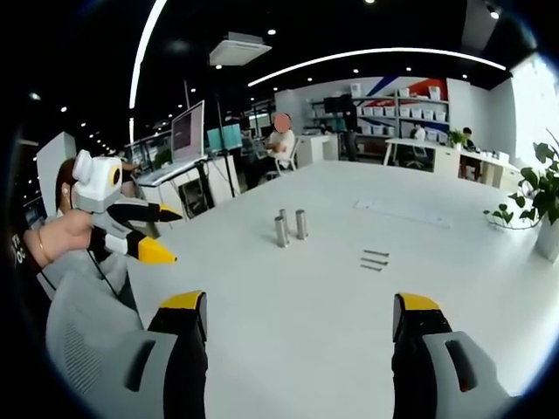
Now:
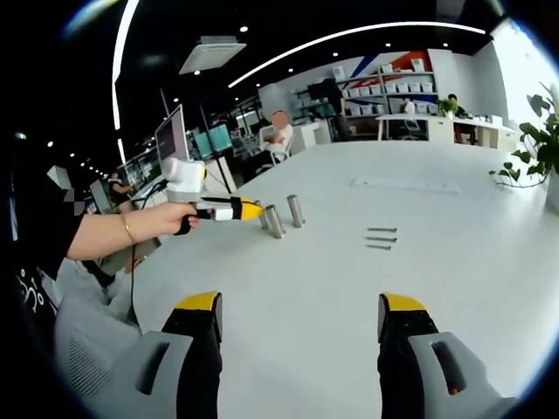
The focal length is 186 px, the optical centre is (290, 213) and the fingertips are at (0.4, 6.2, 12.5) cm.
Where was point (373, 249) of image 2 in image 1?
[366, 269]
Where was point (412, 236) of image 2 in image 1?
[403, 263]
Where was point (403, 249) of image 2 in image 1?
[393, 273]
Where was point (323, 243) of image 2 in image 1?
[322, 258]
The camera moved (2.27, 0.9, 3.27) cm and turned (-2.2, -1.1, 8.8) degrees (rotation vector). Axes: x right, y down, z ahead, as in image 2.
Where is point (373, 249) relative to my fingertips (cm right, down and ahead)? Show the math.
Match in image 1: (366, 269)
Lens distortion: small
Without the rotation = (366, 269) rotated by (2.2, 1.1, -8.8) degrees = (377, 249)
Shift in x = 377 - 373 = 4 px, too small to triangulate
Depth by eye ~ 26.4 cm
Right of the camera ~ 12.7 cm
Down from the camera ~ 5.5 cm
Offset = (right, down, depth) - fingertips = (12.7, 5.5, 26.4) - (0.4, 6.2, 12.5) = (12.3, -0.7, 13.9) cm
Would closing now pinch that exact spot? no
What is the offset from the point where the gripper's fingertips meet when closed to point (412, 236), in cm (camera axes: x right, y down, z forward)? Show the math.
Match in image 1: (403, 263)
Lens distortion: too large to triangulate
Depth by eye ~ 25.5 cm
Right of the camera ~ 19.9 cm
Down from the camera ~ 3.8 cm
Offset = (right, down, depth) - fingertips = (19.9, 3.8, 25.5) - (0.4, 6.2, 12.5) = (19.5, -2.4, 13.0) cm
Would closing now pinch that exact spot? no
